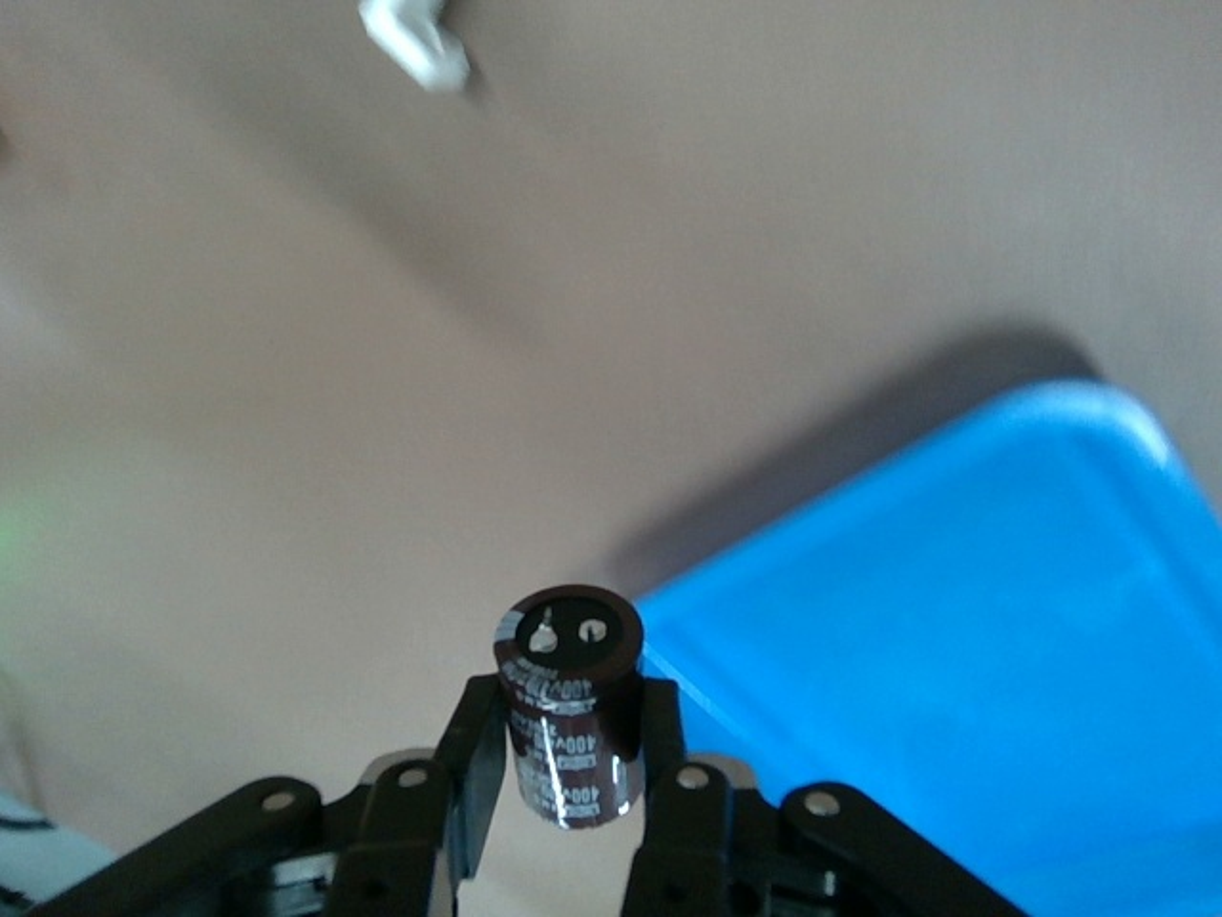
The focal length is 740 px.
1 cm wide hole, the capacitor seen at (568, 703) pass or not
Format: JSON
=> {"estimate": false}
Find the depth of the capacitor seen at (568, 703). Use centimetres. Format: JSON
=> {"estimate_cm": 13.5}
